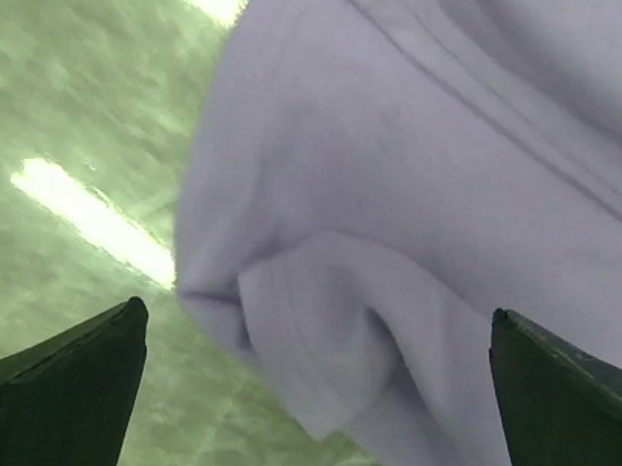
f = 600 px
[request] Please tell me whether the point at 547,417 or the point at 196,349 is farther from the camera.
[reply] the point at 196,349
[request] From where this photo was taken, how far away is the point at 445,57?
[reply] around 0.220 m
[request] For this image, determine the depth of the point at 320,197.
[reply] around 0.227 m
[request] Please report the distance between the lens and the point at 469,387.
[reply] around 0.220 m
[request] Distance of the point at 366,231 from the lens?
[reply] around 0.230 m
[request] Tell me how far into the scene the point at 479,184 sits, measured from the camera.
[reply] around 0.229 m
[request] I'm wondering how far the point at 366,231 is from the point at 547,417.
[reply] around 0.131 m
